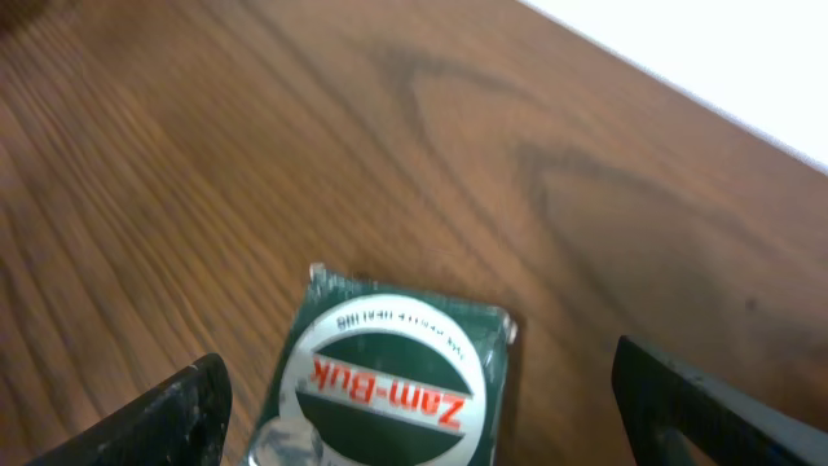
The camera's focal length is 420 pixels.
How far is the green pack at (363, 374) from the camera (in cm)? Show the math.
Actual size ≈ 6.2 cm
Edges: (281, 356), (499, 406)
Apparent size = √((499 - 281)² + (406 - 356)²) = 224 px
Distance = focal length · actual size / apparent size = 420 · 6.2 / 224 = 11.6 cm
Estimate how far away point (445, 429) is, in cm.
11.0
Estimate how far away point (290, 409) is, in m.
0.110
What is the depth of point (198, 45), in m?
0.217
